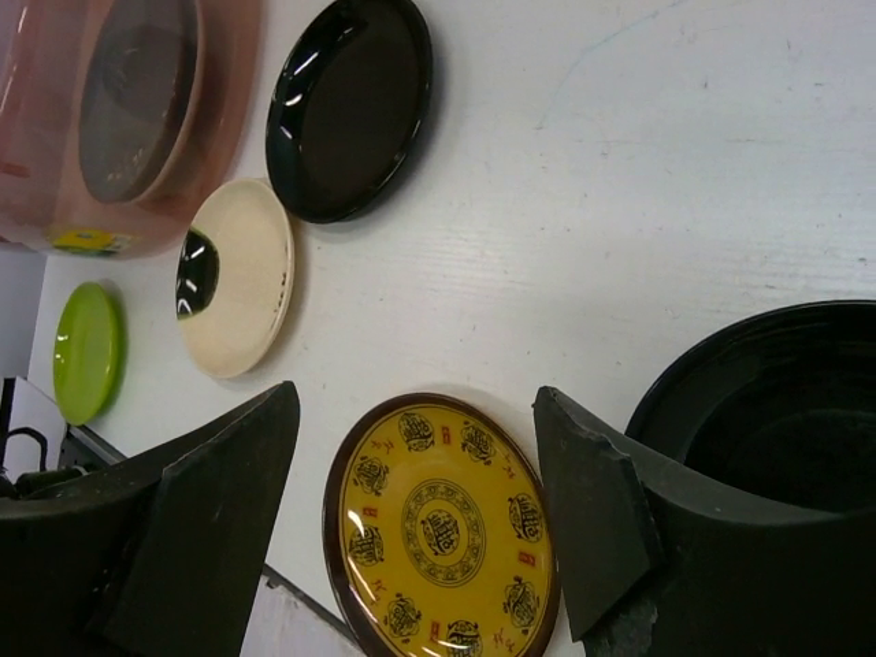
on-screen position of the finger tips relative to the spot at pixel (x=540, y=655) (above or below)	above
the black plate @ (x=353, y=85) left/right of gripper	left
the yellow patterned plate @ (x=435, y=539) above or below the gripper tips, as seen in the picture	below
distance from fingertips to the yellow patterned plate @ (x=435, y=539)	6 inches
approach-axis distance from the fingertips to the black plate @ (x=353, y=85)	10 inches
